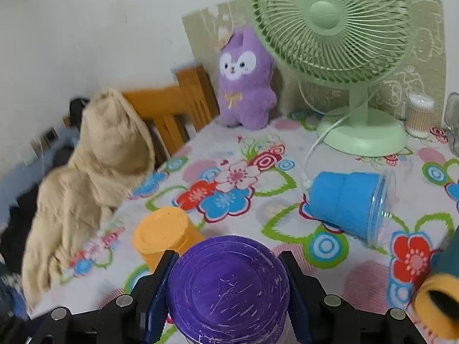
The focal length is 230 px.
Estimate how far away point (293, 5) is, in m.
0.19
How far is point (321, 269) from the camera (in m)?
0.20
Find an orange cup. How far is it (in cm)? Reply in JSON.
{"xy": [166, 228], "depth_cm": 18.3}
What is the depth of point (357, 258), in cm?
19.8
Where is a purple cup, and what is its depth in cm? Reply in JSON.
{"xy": [228, 288], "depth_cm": 9.7}
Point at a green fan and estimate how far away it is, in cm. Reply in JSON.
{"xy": [307, 22], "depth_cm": 19.7}
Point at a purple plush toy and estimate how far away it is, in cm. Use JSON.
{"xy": [247, 98], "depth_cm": 42.8}
